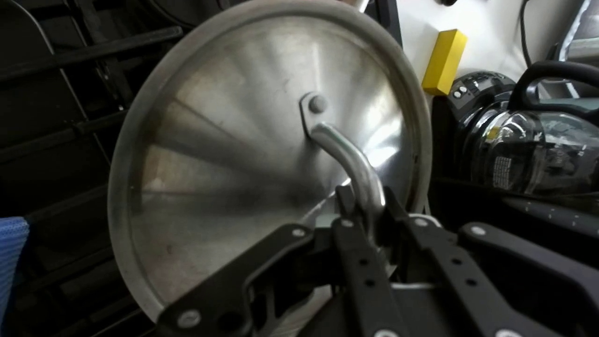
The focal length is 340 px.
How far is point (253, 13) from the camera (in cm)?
15.2
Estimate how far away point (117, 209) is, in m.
0.152
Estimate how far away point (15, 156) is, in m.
0.259
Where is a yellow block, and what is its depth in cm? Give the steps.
Pixel: (450, 45)
Edges: (433, 94), (455, 29)
Size in pixels = √((455 - 433)² + (94 - 29)²) = 69 px
Actual size ≈ 8.6 cm
Depth = focal length · actual size / size in pixels = 340 · 8.6 / 69 = 42.4 cm
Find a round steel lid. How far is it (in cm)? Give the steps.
Pixel: (221, 173)
Edges: (108, 199), (413, 73)
Size in pixels = √((413 - 108)² + (199 - 73)²) = 330 px
Actual size ≈ 17.1 cm
Depth = focal length · actual size / size in pixels = 340 · 17.1 / 330 = 17.6 cm
